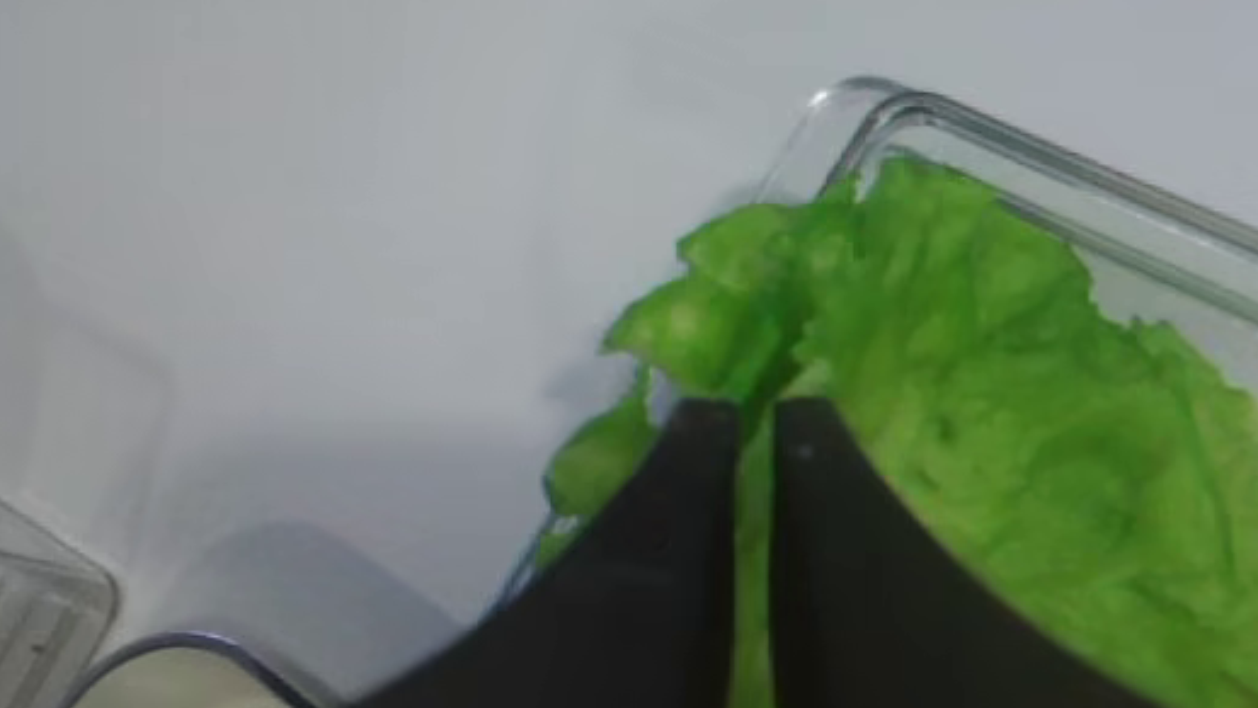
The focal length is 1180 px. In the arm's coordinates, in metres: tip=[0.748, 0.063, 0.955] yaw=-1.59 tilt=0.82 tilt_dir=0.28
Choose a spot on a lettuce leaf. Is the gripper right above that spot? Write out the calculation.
Lettuce leaf: at (1041, 403)
Going straight down, the gripper lands at: (917, 596)
Error right in the image ~ 0.028 m
Error up in the image ~ 0.024 m
Image right, in the arm's axes = (cos(yaw), sin(yaw)) = (cos(-1.59), sin(-1.59)) = (-0.019, -1.000)
Image up, in the arm's axes = (-sin(yaw), cos(yaw)) = (1.000, -0.019)
Move = error right * image right + error up * image up = 0.028 * (-0.019, -1.000) + 0.024 * (1.000, -0.019) = (0.023, -0.028) m
Target = tip + move = (0.748, 0.063) + (0.023, -0.028) = (0.771, 0.035) m
Distance to move = sqrt(0.023**2 + (-0.028)**2) = 0.036 m
Lined up (within 0.02 m)? 0.036 >= 0.02, so no
